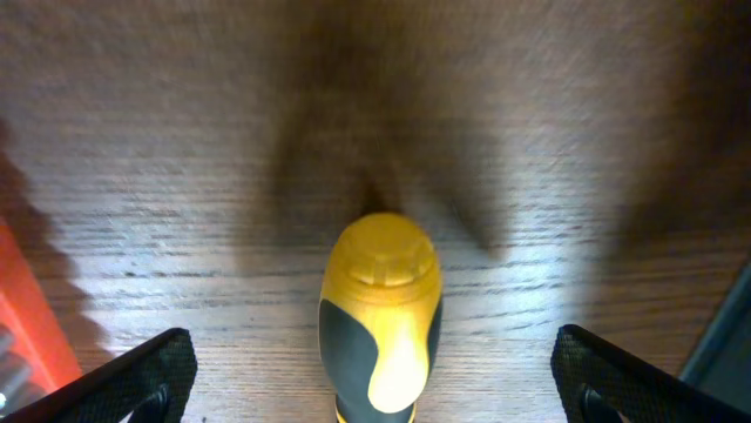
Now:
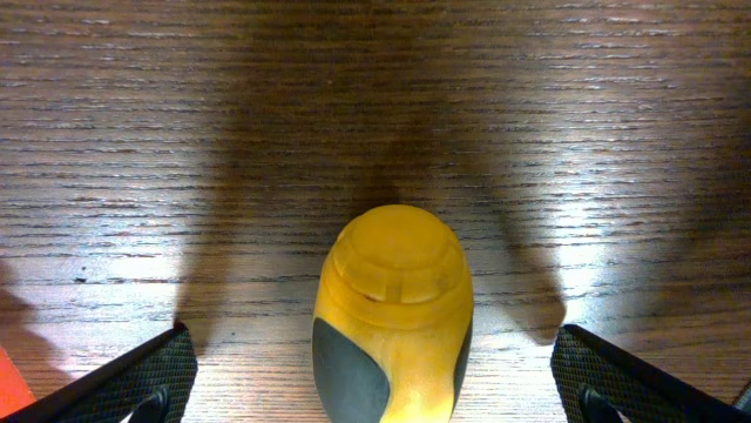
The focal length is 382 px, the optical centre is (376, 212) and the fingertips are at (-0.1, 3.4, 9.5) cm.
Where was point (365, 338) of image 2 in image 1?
[360, 312]
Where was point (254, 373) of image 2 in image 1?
[268, 353]
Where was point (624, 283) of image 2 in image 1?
[571, 277]
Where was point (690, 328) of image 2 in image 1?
[629, 315]
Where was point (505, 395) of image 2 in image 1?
[480, 373]
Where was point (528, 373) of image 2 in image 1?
[498, 353]
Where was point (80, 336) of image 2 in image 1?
[126, 321]
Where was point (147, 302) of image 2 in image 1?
[182, 293]
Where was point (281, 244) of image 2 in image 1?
[293, 245]
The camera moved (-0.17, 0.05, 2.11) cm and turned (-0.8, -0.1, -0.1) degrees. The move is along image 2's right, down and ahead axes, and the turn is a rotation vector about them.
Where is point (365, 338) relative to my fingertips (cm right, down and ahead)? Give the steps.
Same point in image 1: (360, 312)
Lens distortion: small
Corrected for the turn = (360, 312) rotated by (0.8, 0.1, 0.1) degrees = (361, 306)
Parallax in y = 306 − 338 = -32 px
Pixels from centre = 306 − 212 = 94 px
Depth = (focal length × move down − pixels from centre × move ahead) ÷ parallax = (382 × 0.05 − 94 × 2.11) ÷ (-32) = (19.1 − 198.34) ÷ (-32) = -179.24 ÷ (-32) = 5.6 cm
Right of the camera = (x − centre x) × depth ÷ focal length = (365 − 376) × 5.6 ÷ 382 = -0.2 cm
Down from the camera = (y − centre y) × depth ÷ focal length = (338 − 212) × 5.6 ÷ 382 = 1.8 cm
From the fingertips = (right, down, depth) − fingertips = (-0.2, 1.8, 5.6) − (-0.1, 3.4, 9.5) = (-0.1, -1.6, -3.9) cm
Between the fingers? no
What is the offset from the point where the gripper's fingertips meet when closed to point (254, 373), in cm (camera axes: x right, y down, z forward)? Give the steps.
Same point in image 1: (268, 353)
Lens distortion: small
Corrected for the turn = (268, 353) rotated by (0.8, 0.1, 0.1) degrees = (269, 347)
Parallax in y = 347 − 373 = -26 px
Pixels from centre = 347 − 212 = 135 px
Depth = (focal length × move down − pixels from centre × move ahead) ÷ parallax = (382 × 0.05 − 135 × 2.11) ÷ (-26) = (19.1 − 284.85) ÷ (-26) = -265.75 ÷ (-26) = 10.2 cm
Right of the camera = (x − centre x) × depth ÷ focal length = (254 − 376) × 10.2 ÷ 382 = -3.3 cm
Down from the camera = (y − centre y) × depth ÷ focal length = (373 − 212) × 10.2 ÷ 382 = 4.3 cm
From the fingertips = (right, down, depth) − fingertips = (-3.3, 4.3, 10.2) − (-0.1, 3.4, 9.5) = (-3.2, 0.9, 0.7) cm
Between the fingers? maybe
